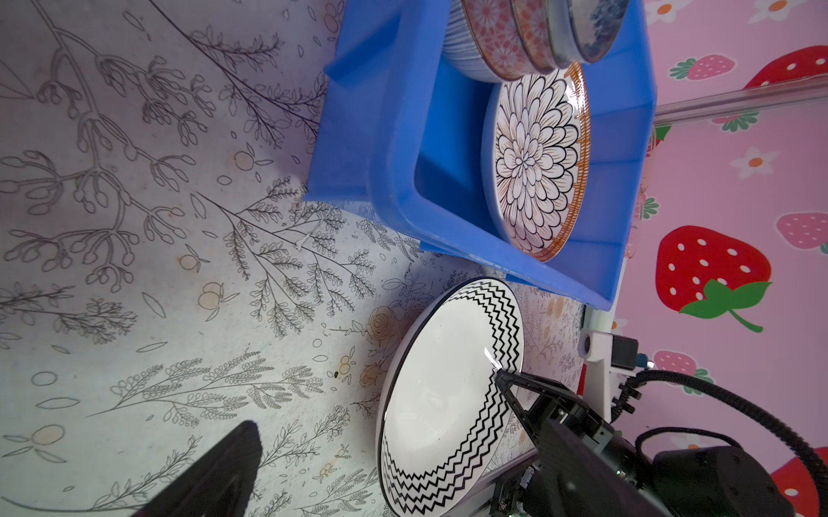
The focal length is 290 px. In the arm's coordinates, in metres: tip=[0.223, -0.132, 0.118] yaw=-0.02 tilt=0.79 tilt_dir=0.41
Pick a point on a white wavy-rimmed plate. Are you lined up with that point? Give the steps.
White wavy-rimmed plate: pixel (444, 408)
Spot straight below the gripper: (271, 338)
Gap right in the picture: about 0.163 m
Gap up in the picture: about -0.114 m
Picture right, in the arm's axes = (cos(yaw), sin(yaw)) = (cos(-0.02), sin(-0.02)) = (1.000, -0.020)
Picture up, in the arm's axes = (-sin(yaw), cos(yaw)) = (0.020, 1.000)
Move = gap right * picture right + gap up * picture up = 0.163 * (1.000, -0.020) + (-0.114) * (0.020, 1.000) = (0.161, -0.117) m
Goal = tip + move = (0.223, -0.132) + (0.161, -0.117) = (0.384, -0.249) m
Length of the move = sqrt(0.161^2 + (-0.117)^2) = 0.199 m
Lined up (within 0.02 m)? 0.199 >= 0.02, so no
